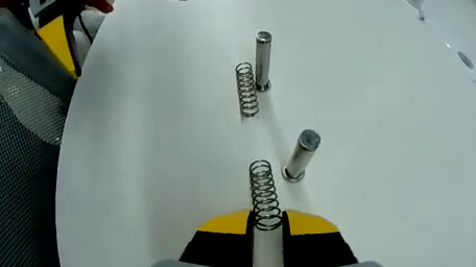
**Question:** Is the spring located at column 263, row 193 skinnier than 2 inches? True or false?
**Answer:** true

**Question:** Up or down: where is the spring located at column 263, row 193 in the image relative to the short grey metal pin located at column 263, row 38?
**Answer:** down

